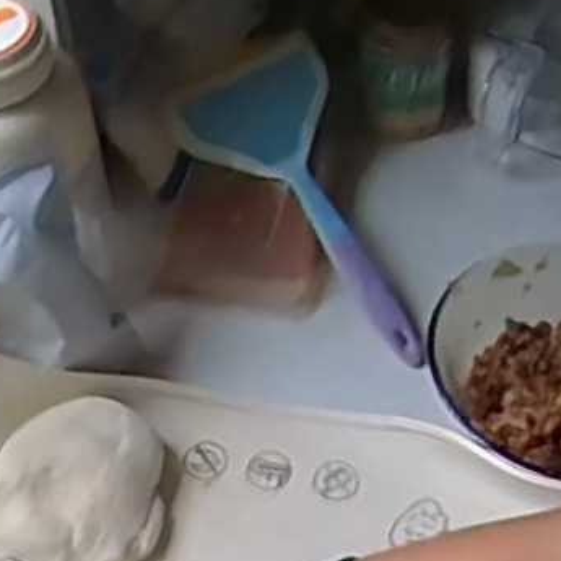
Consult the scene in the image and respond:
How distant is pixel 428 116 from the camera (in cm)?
87.0

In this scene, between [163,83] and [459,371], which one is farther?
[163,83]

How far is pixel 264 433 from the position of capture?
2.241 feet

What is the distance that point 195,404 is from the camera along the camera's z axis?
27.04 inches

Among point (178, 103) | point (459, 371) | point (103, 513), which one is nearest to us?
point (103, 513)

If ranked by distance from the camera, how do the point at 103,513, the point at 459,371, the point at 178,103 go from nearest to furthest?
the point at 103,513, the point at 459,371, the point at 178,103

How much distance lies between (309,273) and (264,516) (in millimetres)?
176

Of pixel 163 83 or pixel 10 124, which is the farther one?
pixel 163 83

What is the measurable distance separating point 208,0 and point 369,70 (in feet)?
0.450

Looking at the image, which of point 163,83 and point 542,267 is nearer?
point 542,267

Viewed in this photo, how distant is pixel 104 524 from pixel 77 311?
129mm

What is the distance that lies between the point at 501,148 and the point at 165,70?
26.0 centimetres

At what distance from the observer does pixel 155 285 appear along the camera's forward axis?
0.761m

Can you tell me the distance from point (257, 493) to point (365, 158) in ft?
0.948

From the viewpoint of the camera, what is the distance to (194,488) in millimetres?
663

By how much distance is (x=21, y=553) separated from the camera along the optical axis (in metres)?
0.612

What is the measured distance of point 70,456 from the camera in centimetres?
63.0

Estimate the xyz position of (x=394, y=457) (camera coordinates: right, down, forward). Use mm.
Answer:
(66, 104, 666)

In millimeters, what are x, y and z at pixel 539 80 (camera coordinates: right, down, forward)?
(187, -145, 835)

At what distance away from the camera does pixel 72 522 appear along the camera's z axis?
611mm

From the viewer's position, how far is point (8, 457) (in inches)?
24.61

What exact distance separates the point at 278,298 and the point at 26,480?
217mm

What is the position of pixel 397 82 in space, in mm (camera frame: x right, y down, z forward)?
(85, -144, 831)
